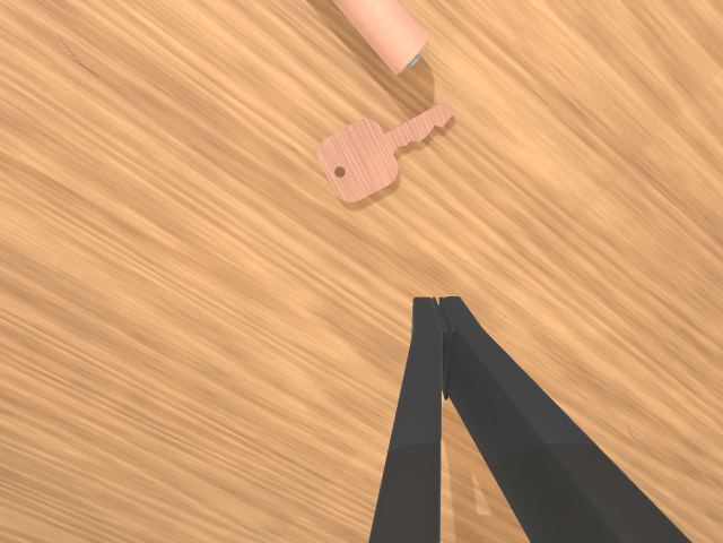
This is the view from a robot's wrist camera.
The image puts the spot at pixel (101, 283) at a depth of 163mm.
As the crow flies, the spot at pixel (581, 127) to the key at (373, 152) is 77mm.
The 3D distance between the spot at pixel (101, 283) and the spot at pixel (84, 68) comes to 82mm.
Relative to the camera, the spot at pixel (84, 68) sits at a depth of 134mm.
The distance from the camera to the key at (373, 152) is 142mm.
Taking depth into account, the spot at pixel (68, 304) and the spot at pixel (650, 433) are 283mm apart.
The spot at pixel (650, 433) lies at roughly 197mm from the camera.
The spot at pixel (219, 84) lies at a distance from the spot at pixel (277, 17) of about 30mm.
